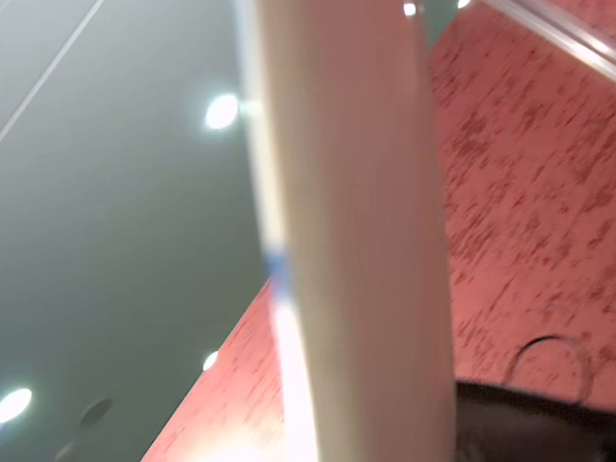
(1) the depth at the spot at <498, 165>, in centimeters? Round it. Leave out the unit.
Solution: 77
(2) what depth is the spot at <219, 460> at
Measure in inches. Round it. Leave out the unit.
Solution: 35
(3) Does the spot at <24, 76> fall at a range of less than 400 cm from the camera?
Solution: yes
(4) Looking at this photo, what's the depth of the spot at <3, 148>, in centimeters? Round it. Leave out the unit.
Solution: 181
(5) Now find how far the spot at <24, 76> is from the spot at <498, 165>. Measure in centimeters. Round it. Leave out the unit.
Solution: 144
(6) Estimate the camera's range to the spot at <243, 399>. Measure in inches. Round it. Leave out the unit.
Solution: 35
